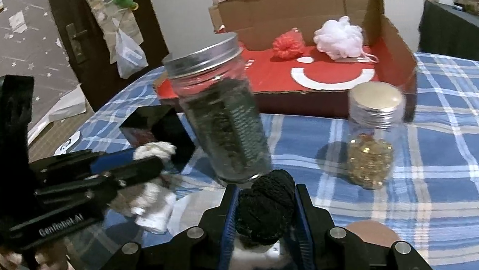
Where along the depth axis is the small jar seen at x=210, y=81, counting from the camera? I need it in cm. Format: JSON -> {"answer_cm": 13.4}
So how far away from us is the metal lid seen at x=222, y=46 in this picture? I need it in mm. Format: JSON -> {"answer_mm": 126}
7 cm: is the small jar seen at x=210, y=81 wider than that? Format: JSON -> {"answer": false}
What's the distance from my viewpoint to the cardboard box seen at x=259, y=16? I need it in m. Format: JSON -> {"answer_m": 0.433}
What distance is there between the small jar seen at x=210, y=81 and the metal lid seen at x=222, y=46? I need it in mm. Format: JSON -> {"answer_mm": 24}
